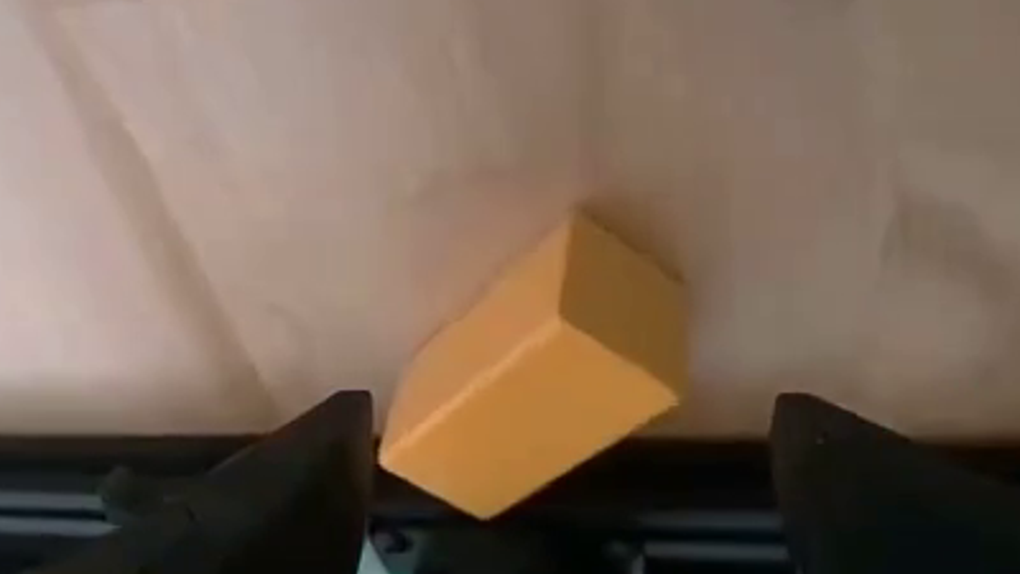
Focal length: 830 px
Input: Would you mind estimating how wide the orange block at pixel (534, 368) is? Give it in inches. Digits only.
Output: 1.5
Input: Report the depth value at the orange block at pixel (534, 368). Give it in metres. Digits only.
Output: 0.145
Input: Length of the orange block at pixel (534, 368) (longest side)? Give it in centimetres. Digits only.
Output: 6.8
